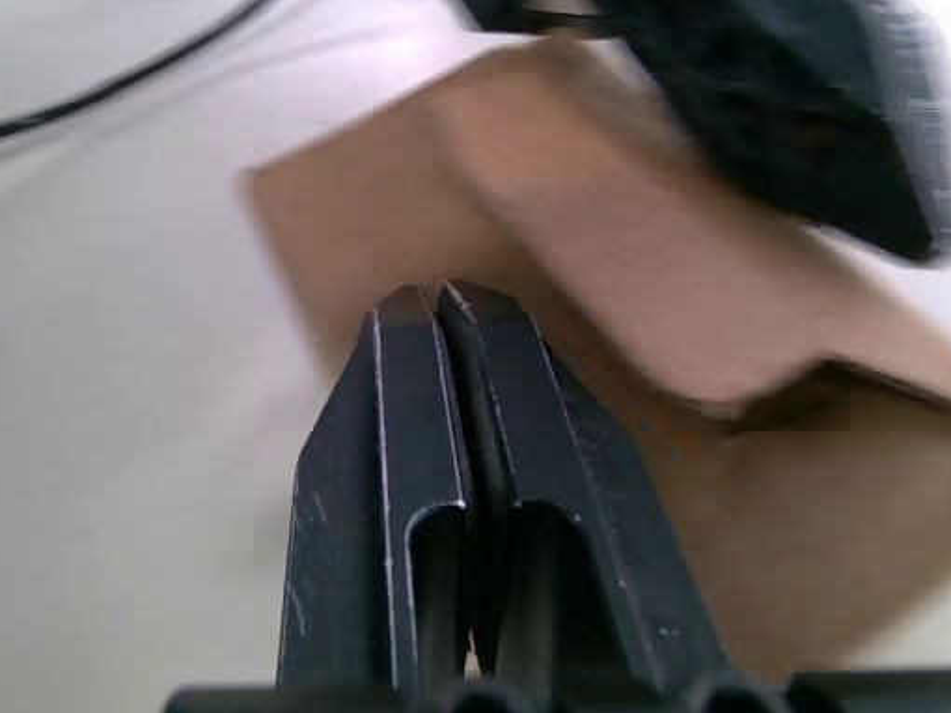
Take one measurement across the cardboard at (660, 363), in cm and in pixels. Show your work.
True span ≈ 10.0 cm
Edges: (357, 124), (938, 583)
Span in the image = √((938 - 357)² + (583 - 124)²) = 740 px
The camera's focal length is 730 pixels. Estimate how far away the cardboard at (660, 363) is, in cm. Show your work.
Distance = focal length · true span / span in the image = 730 · 10.0 / 740 = 9.9 cm
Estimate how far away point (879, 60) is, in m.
0.085
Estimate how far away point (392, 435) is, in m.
0.065
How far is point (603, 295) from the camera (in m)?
0.090
